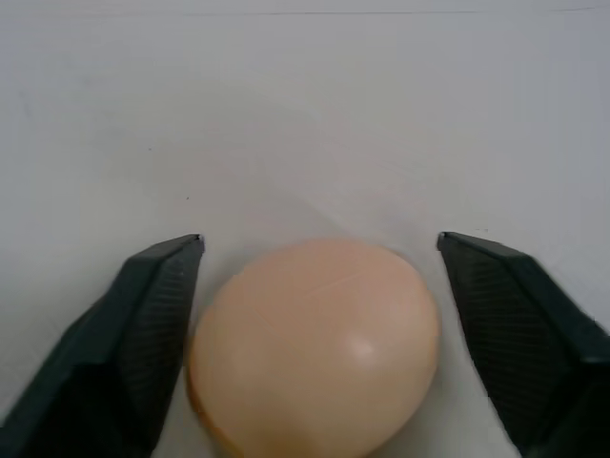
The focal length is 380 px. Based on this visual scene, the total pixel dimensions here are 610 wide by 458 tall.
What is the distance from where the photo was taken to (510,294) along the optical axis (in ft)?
0.222

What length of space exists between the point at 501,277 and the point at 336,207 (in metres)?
0.064

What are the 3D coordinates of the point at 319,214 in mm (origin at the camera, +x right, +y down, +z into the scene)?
(7, -4, 125)

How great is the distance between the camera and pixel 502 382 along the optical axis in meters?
0.069

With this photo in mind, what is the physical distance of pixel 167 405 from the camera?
68mm

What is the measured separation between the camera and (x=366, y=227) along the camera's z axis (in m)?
0.121

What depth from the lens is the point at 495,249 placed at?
0.077m

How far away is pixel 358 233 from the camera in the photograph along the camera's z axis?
11.9 cm

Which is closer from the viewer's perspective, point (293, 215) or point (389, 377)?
point (389, 377)

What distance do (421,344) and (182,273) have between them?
5.2 centimetres

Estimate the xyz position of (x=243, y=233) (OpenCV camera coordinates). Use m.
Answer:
(-0.017, 0.002, 0.118)

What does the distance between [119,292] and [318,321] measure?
3.5 cm

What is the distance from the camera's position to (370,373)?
0.068 m

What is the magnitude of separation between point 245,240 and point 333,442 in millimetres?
65

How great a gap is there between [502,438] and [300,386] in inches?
1.91

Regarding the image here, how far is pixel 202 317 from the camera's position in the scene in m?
0.078

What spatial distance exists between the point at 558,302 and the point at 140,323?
0.069m

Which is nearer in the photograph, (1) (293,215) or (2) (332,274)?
(2) (332,274)

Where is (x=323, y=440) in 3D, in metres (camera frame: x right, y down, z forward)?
(0.004, 0.037, 0.064)

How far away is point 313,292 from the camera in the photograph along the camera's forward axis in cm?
7.3
